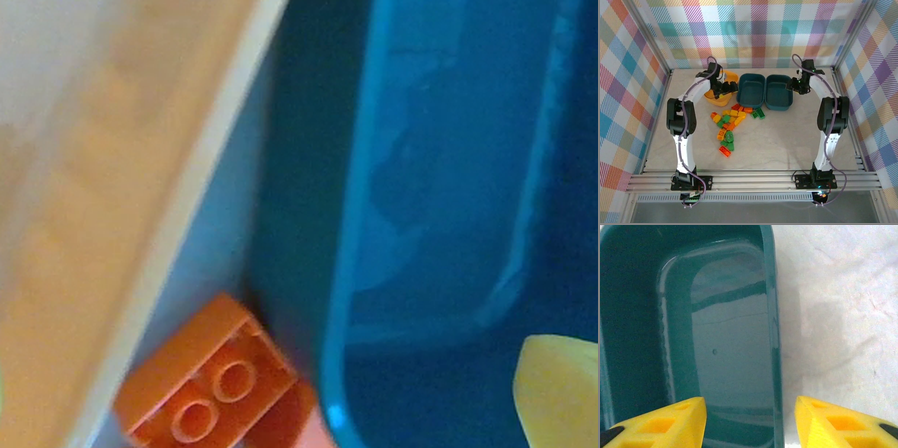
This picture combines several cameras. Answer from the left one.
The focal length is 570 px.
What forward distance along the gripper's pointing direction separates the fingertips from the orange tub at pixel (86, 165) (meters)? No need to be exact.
approximately 0.07 m
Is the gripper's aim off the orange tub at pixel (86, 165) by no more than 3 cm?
no
